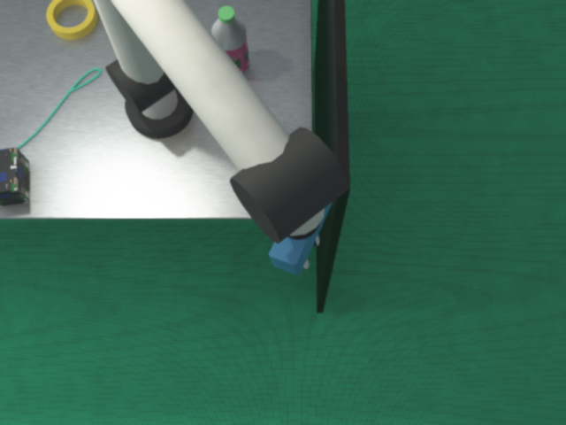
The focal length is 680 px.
[request] the camera and the bottle at column 233, row 38 less than 7 ft apart?
Options: No | Yes
[reply] Yes
[request] Which of the spot at column 188, row 395 and the spot at column 82, row 77 is at the front, depth-wise?
Options: the spot at column 82, row 77 | the spot at column 188, row 395
[reply] the spot at column 82, row 77
[request] The spot at column 528, row 74 is how far from the camera?
Options: 13.5 ft | 4.8 ft | 22.7 ft | 8.0 ft
[reply] 8.0 ft
[request] What's the distance to the spot at column 92, row 24 from the camera position?
Options: 7.0 ft | 4.8 ft
[reply] 4.8 ft
[request] Find the distance between the spot at column 522, row 330 and the camera.
Options: 11.7 ft | 7.1 ft | 2.6 ft | 4.3 ft
[reply] 7.1 ft
[request] What's the camera's distance to the spot at column 266, row 270?
Options: 7.3 ft | 15.6 ft
[reply] 7.3 ft
[request] distance camera the spot at column 542, row 27
Options: 4.5 ft | 8.3 ft | 2.4 ft
[reply] 8.3 ft
[request] What distance separates the spot at column 188, row 395 from the bottle at column 233, row 38?
Options: 6.5 ft | 4.0 ft | 10.6 ft | 2.5 ft
[reply] 4.0 ft
